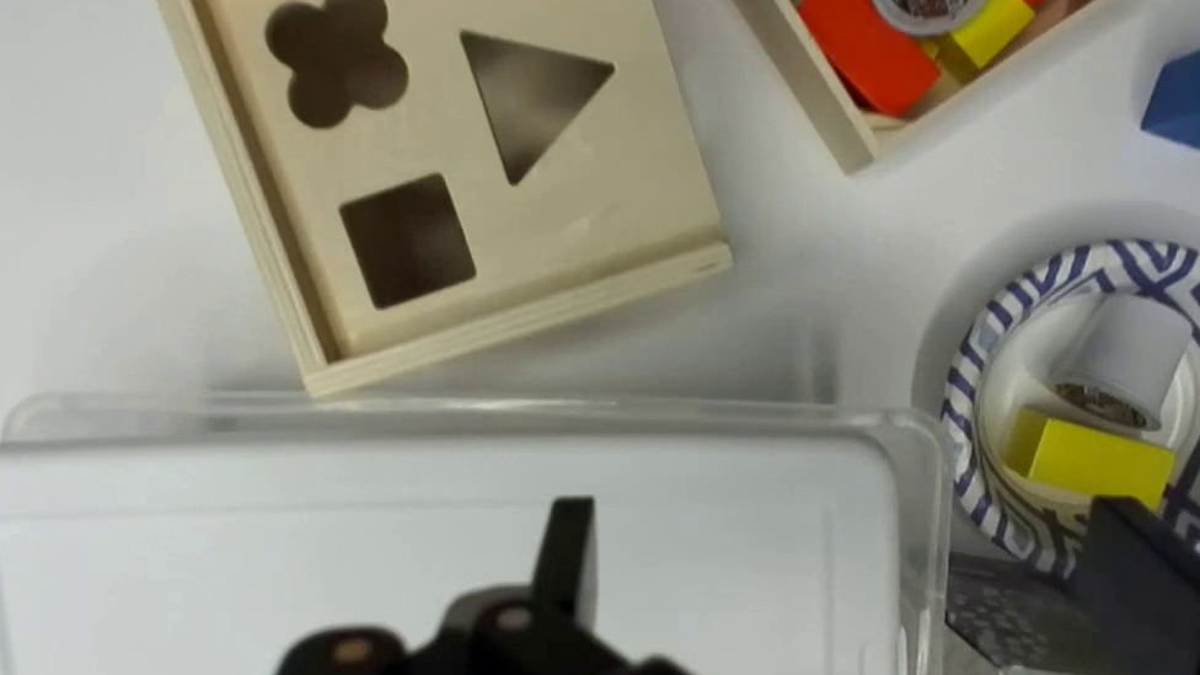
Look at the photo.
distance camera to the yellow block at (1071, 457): 15.4 in
